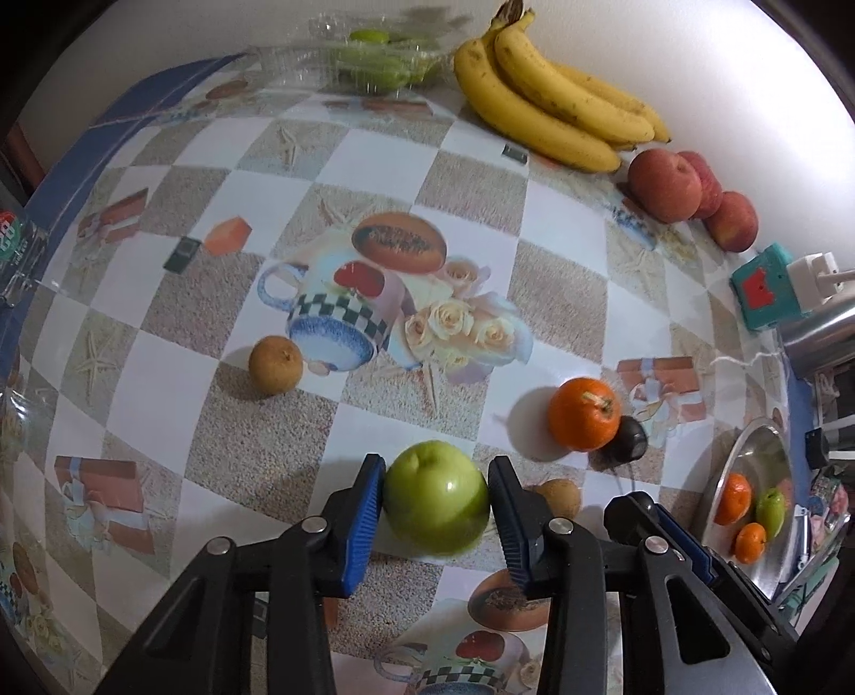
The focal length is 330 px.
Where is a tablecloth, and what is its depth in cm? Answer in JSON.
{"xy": [374, 161], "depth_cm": 17.7}
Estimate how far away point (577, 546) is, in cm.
6.5
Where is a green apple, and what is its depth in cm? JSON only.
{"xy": [437, 497], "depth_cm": 9.6}
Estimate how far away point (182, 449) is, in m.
0.121
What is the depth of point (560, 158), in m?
0.207
